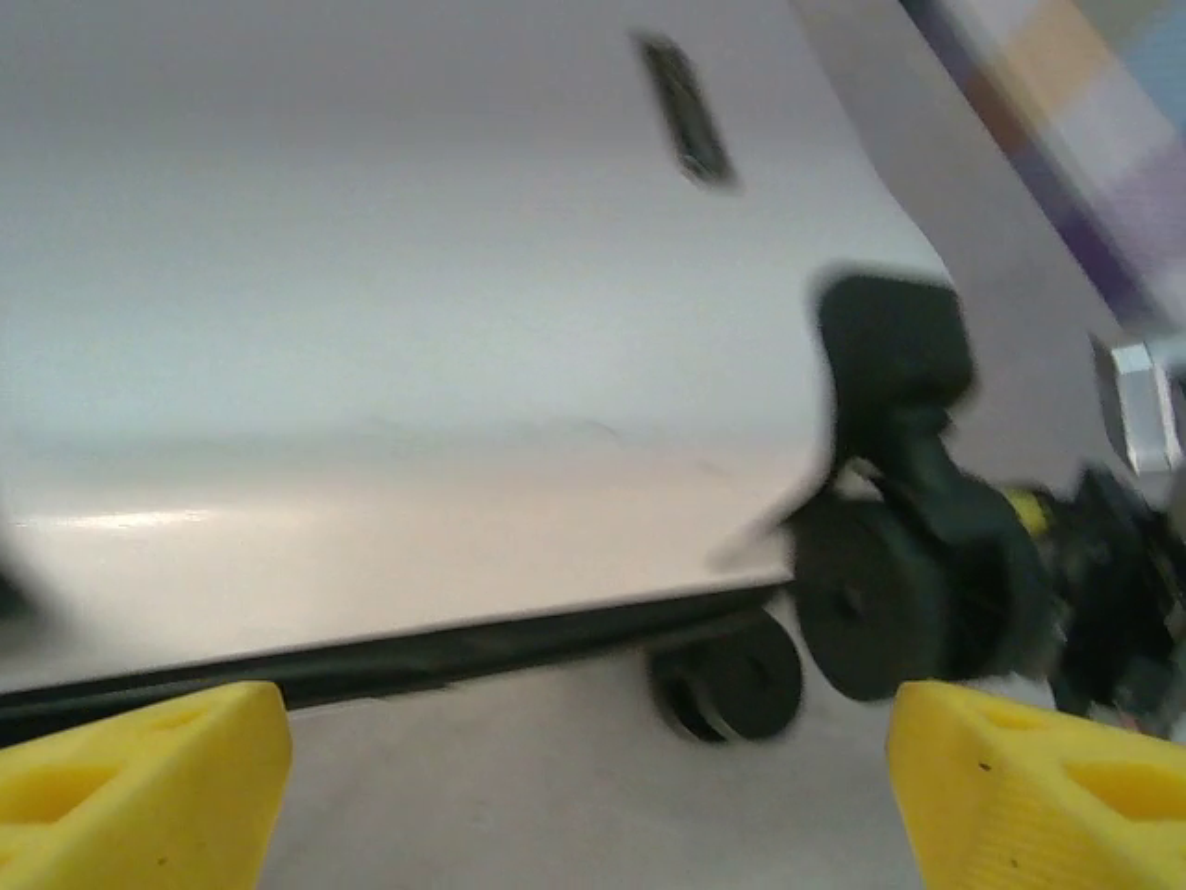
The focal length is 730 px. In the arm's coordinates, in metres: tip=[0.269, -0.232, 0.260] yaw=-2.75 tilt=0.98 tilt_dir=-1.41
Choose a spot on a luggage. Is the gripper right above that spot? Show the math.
Luggage: pixel (408, 334)
Spot straight below the gripper: (398, 797)
Offset right in the picture ≈ -0.027 m
Offset up in the picture ≈ 0.068 m
Picture right, in the arm's axes = (cos(yaw), sin(yaw)) = (cos(-2.75), sin(-2.75)) = (-0.924, -0.382)
Picture up, in the arm's axes = (-sin(yaw), cos(yaw)) = (0.382, -0.924)
Move = offset right × picture right + offset up × picture up = -0.027 × (-0.924, -0.382) + 0.068 × (0.382, -0.924) = (0.051, -0.053) m
Target = tip + move = (0.269, -0.232) + (0.051, -0.053) = (0.320, -0.285) m
Distance to move = √(0.051² + (-0.053)²) = 0.074 m
Lined up (within 0.02 m)? 0.074 ≥ 0.02, so no
